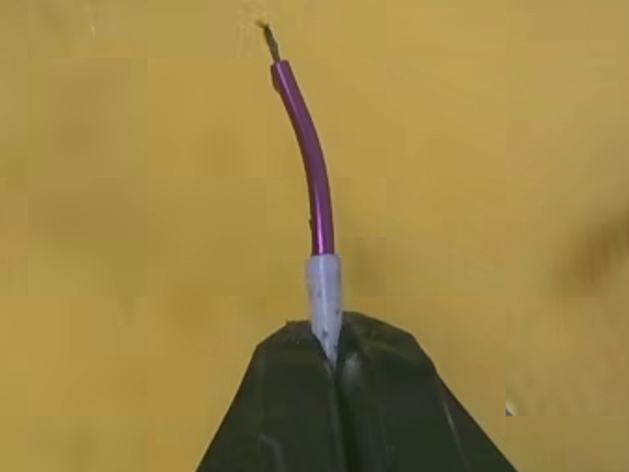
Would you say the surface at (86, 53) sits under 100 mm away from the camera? No
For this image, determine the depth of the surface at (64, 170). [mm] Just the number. 147
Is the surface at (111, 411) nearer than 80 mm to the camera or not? No
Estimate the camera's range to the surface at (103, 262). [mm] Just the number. 141
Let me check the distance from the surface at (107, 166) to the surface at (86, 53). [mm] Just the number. 27
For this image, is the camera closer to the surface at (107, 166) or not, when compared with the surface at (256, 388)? No
